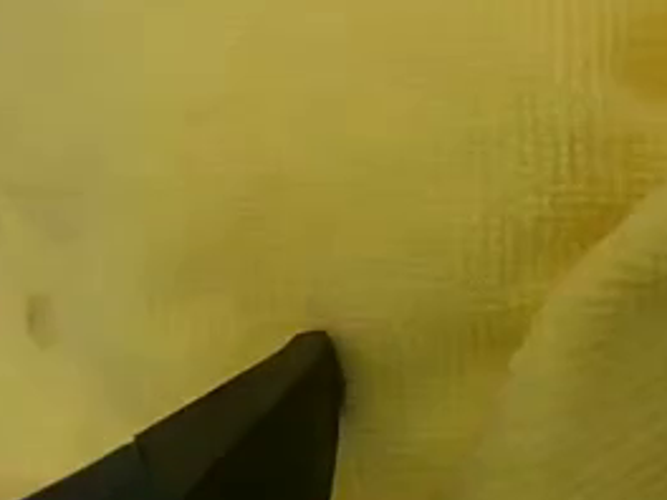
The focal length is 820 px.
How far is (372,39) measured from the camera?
11.4 centimetres

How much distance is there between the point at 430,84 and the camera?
10.9cm

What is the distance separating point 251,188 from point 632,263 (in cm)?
5.4

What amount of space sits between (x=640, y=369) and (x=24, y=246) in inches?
3.77

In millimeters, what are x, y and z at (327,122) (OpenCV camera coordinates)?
(0, -18, 115)

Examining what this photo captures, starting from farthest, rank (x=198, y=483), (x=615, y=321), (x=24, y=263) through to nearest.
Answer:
(x=24, y=263) → (x=615, y=321) → (x=198, y=483)

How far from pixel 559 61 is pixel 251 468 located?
0.062 m

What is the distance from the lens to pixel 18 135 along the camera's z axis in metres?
0.137

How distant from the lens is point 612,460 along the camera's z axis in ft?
0.319

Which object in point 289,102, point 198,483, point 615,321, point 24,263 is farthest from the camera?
point 24,263

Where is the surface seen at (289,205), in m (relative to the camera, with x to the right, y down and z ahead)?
(-0.006, -0.006, 0.116)

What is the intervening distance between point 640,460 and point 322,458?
1.54 inches

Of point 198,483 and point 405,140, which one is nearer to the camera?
point 198,483

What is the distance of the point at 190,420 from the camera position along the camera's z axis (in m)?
0.082

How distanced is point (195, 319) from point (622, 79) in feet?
0.226

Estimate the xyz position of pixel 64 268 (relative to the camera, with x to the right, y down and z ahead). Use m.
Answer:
(-0.040, 0.003, 0.134)

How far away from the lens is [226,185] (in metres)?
0.121

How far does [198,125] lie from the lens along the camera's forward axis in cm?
12.4

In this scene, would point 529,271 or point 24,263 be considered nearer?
point 529,271

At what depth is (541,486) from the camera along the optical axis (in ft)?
0.320

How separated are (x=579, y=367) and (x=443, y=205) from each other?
2.7cm

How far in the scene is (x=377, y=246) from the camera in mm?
110
